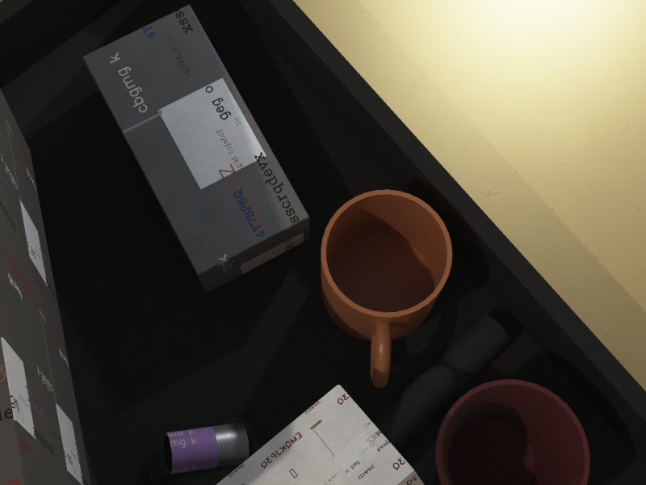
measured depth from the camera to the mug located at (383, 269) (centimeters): 72.7
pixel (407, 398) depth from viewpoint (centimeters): 68.6
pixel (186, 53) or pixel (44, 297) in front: pixel (44, 297)
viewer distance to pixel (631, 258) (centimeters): 73.7
